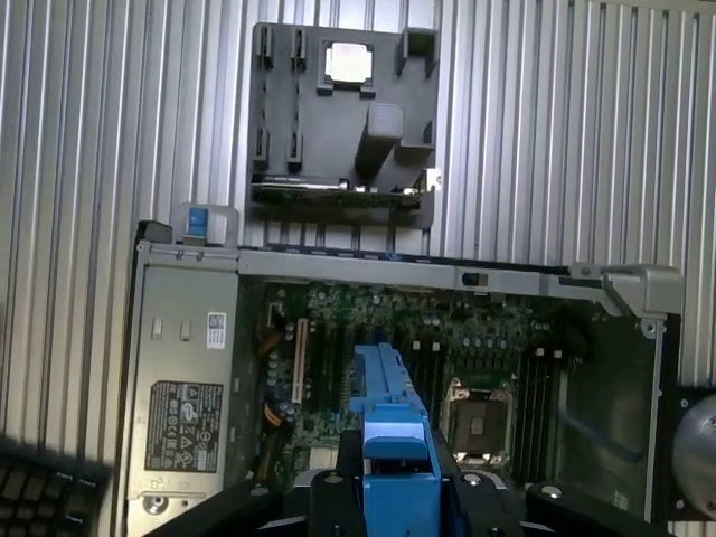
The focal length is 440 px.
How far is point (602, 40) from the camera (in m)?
0.523
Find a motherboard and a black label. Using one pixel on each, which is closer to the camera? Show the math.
Motherboard: at (481, 355), depth ≈ 47.9 cm
Black label: at (185, 408), depth ≈ 31.1 cm
Comparison: 31.1 < 47.9
Closer to the camera: black label
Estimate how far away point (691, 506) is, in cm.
51.8
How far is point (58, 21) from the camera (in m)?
0.464
